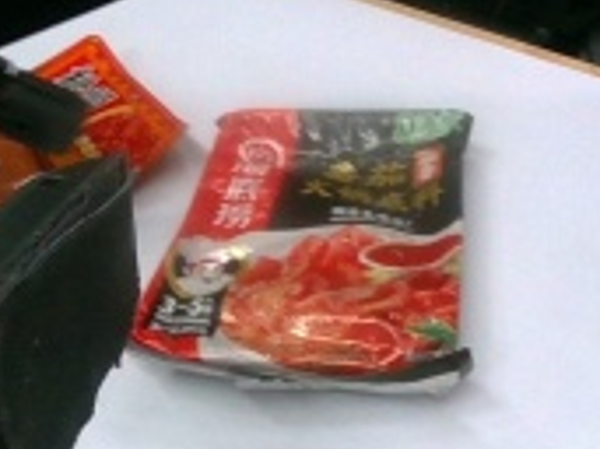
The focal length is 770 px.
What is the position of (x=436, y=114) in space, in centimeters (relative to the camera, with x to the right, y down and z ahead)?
(8.0, -6.4, 43.6)

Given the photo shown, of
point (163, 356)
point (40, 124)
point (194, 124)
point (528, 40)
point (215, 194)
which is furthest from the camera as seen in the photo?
point (528, 40)

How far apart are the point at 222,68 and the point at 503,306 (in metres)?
0.304

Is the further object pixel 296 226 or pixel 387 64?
pixel 387 64

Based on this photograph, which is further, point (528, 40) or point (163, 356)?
point (528, 40)

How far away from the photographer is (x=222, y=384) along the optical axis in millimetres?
344

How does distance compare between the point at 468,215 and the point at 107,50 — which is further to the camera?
the point at 107,50

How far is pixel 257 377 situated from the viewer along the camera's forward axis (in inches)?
12.30

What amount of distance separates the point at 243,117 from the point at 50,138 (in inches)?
4.75

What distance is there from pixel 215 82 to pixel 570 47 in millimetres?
1468

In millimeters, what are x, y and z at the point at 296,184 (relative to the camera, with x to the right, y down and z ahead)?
(-1, -22, 411)

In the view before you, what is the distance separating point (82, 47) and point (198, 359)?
352 mm

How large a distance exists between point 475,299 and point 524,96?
195 mm

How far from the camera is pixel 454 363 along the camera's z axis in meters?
0.298

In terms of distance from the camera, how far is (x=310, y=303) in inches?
12.97

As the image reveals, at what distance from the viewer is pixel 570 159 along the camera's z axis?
0.441 metres

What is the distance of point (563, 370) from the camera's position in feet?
1.074

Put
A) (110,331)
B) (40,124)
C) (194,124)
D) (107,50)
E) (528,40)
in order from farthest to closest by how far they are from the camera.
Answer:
(528,40)
(107,50)
(194,124)
(40,124)
(110,331)

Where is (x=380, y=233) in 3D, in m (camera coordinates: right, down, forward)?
(0.040, 0.004, 0.377)

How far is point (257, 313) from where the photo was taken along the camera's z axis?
0.332 metres

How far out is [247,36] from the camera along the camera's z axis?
60.8 cm

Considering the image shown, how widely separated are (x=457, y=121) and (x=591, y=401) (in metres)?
0.178

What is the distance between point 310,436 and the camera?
318mm
